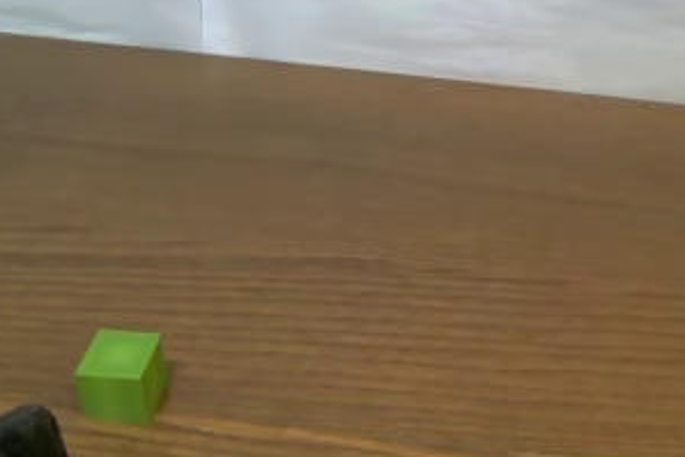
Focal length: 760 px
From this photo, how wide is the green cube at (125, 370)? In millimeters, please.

about 35 millimeters

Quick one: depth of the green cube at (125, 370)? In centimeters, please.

about 30.1 centimeters

